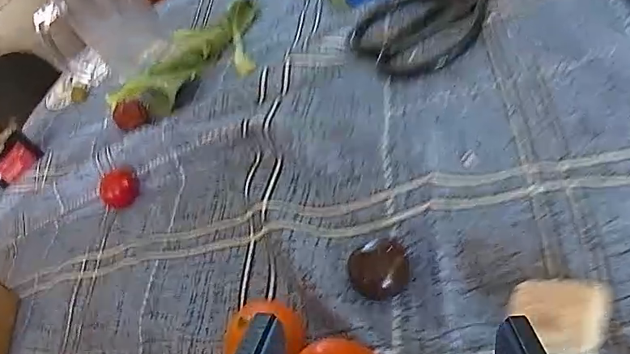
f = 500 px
closer to camera: the dark fruit or the pale chunk?
Options: the dark fruit | the pale chunk
-> the pale chunk
width check, the dark fruit vs 7 centimetres: is it wider
Options: Yes | No
-> No
Tell me how far it is between the dark fruit at x=380, y=270 and the pale chunk at x=562, y=314.
Options: 0.9 centimetres | 1.8 centimetres | 7.9 centimetres | 3.8 centimetres
-> 7.9 centimetres
